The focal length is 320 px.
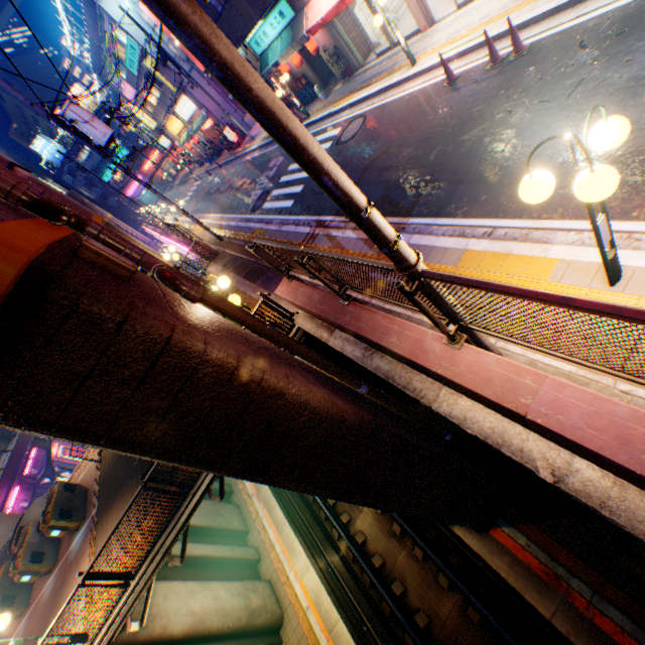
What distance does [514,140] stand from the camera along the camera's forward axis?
21.4 feet

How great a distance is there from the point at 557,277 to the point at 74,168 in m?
80.5

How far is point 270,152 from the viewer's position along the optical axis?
66.7ft

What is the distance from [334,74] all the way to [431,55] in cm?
768

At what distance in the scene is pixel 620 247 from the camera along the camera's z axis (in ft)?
14.1

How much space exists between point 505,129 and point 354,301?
5.15 m

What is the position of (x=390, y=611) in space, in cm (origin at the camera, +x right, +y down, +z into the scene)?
(219, 928, 1037)

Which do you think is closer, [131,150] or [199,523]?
[199,523]

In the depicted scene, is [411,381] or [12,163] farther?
[12,163]

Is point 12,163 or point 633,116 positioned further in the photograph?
point 12,163

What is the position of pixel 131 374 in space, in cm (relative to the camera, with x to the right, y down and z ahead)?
(-182, 49, 307)

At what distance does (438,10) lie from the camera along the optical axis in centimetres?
1186

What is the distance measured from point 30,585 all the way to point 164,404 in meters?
15.6

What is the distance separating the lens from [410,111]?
1015cm

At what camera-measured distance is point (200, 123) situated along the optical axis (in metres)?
28.6

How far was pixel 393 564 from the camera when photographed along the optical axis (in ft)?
36.0

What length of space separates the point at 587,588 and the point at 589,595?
0.39 ft

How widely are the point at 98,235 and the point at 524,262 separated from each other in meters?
6.15

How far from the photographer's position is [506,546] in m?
8.23

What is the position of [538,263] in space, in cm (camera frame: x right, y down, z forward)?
(318, -87, 475)

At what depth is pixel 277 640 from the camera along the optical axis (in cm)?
1096

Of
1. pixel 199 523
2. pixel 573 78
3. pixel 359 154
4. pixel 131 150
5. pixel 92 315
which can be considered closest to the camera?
pixel 92 315

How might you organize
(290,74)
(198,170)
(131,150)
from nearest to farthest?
(290,74) → (198,170) → (131,150)
